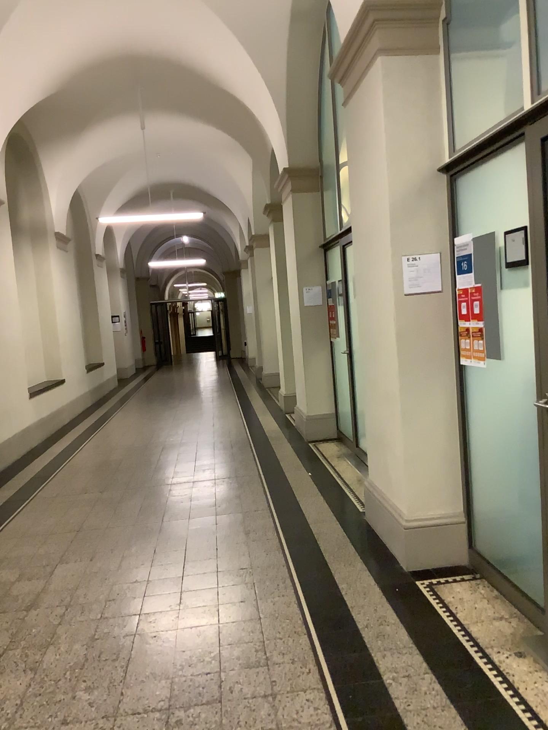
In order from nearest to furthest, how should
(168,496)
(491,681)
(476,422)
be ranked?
(491,681) → (476,422) → (168,496)

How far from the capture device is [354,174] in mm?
3637

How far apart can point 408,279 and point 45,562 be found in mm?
2819

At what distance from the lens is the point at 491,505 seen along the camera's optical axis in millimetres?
3459

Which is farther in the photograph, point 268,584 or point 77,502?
point 77,502

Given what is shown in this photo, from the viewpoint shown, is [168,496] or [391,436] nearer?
[391,436]

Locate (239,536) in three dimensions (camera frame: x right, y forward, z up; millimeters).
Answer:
(-217, 3986, -1179)

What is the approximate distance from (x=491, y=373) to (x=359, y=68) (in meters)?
1.79

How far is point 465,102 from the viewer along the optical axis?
129 inches

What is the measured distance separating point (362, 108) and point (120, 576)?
3.00 metres

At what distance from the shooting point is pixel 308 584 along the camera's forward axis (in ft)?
10.6

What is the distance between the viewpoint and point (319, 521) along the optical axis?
415cm

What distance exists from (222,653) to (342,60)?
3.14m

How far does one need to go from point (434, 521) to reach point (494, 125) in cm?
207

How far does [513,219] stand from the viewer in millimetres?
2625

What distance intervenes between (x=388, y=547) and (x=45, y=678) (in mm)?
1958

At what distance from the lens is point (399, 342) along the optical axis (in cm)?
330

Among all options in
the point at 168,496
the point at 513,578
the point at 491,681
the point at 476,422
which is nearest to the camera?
the point at 491,681

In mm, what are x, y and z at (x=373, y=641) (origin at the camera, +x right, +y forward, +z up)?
(441, 2643, -1242)

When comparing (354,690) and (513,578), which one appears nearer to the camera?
(354,690)

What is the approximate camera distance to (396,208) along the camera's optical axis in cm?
327

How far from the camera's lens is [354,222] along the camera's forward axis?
3.78m

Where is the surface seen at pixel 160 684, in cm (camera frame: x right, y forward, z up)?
(-46, 245, -133)
